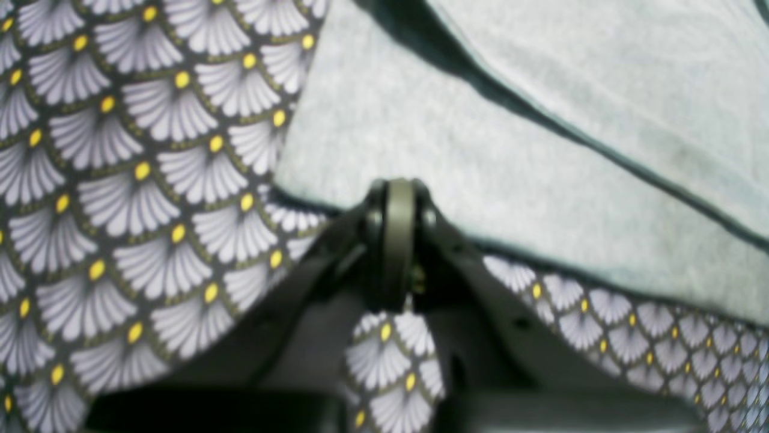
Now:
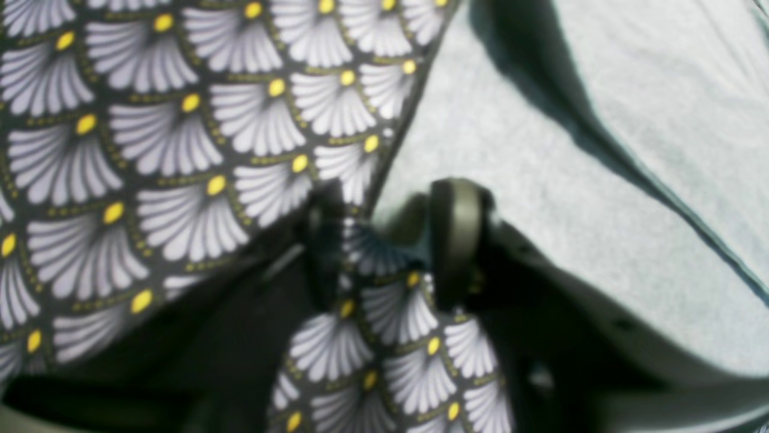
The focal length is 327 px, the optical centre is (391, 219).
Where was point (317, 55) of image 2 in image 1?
[216, 44]
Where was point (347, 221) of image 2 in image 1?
[265, 188]
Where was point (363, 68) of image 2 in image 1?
[263, 50]
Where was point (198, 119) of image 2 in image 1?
[115, 117]
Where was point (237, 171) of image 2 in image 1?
[159, 157]
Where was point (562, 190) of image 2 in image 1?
[469, 132]
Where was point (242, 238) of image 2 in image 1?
[174, 212]
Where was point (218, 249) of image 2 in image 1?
[154, 222]
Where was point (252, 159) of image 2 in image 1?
[171, 145]
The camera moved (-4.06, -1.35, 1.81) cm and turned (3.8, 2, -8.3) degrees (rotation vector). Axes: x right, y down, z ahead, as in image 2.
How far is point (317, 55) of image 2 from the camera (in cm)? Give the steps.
Same point in image 1: (216, 44)
Lens distortion: small
Without the rotation = (216, 44) rotated by (-3.8, -2, 8.3) degrees = (233, 45)
Parallax in x = 233 - 317 = -84 px
Pixels from centre = 233 - 391 = -158 px
Depth = (focal length × move right - pixels from centre × move ahead) / parallax = (327 × (-4.06) - (-158) × 1.81) / (-84) = (-1327.62 - (-285.98)) / (-84) = -1041.64 / (-84) = 12.4 cm
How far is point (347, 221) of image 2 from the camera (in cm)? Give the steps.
Same point in image 1: (265, 188)
Lens distortion: small
Without the rotation = (265, 188) rotated by (-3.8, -2, 8.3) degrees = (257, 191)
Parallax in x = 257 - 347 = -90 px
Pixels from centre = 257 - 391 = -134 px
Depth = (focal length × move right - pixels from centre × move ahead) / parallax = (327 × (-4.06) - (-134) × 1.81) / (-90) = (-1327.62 - (-242.54)) / (-90) = -1085.08 / (-90) = 12.1 cm
